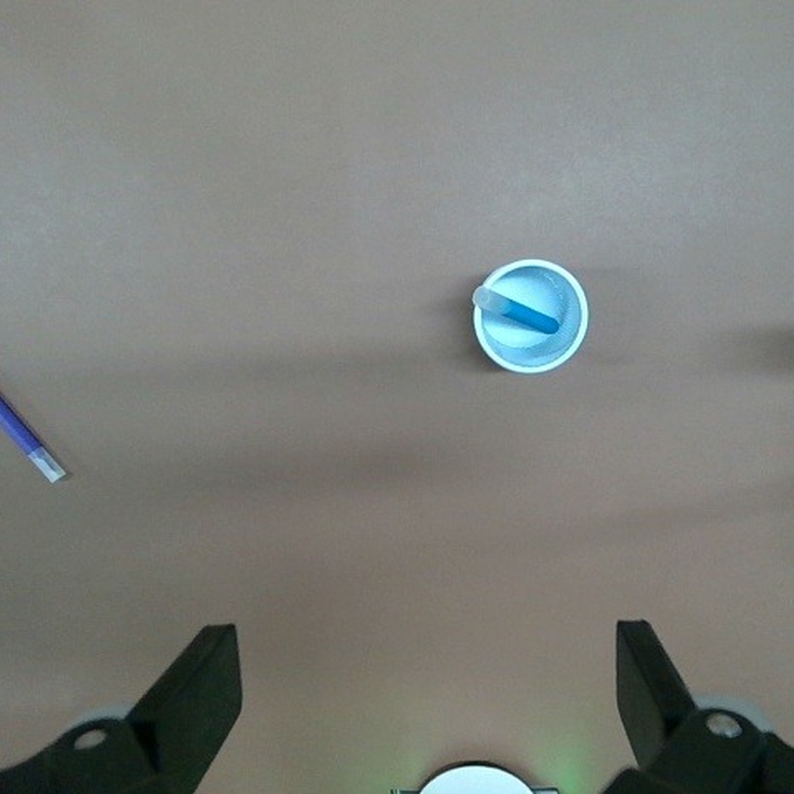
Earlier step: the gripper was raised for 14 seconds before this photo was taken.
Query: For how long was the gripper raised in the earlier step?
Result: It was raised for 14 seconds.
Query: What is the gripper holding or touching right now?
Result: The gripper isn't holding or touching anything.
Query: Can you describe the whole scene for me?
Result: A plain brownish-grey surface is seen from above, with a round, pale blue container holding a blue pen-like object right of centre. Part of another pen-like object, purple-blue with a pale end, enters from the left edge. Two dark gripper fingers and part of a white rounded object show along the bottom.
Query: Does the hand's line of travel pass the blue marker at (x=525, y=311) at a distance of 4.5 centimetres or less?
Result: No
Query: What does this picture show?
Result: It shows an open gripper above a mostly bare surface with a small round container and a couple of blue, pen-like items.
